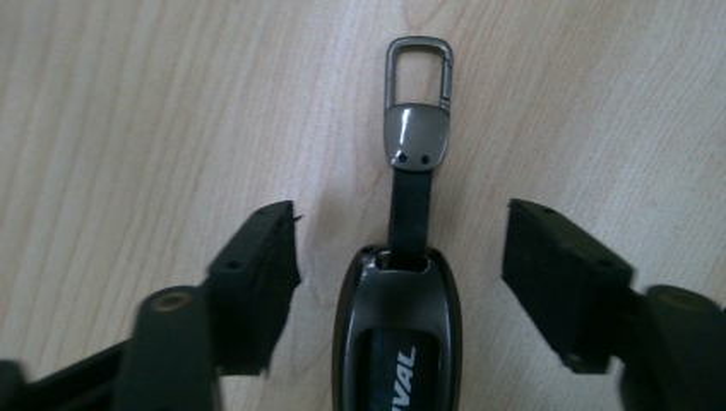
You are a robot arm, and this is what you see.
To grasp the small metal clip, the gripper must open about 2 cm.
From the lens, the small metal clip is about 11 cm away.
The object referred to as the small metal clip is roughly 4 cm long.
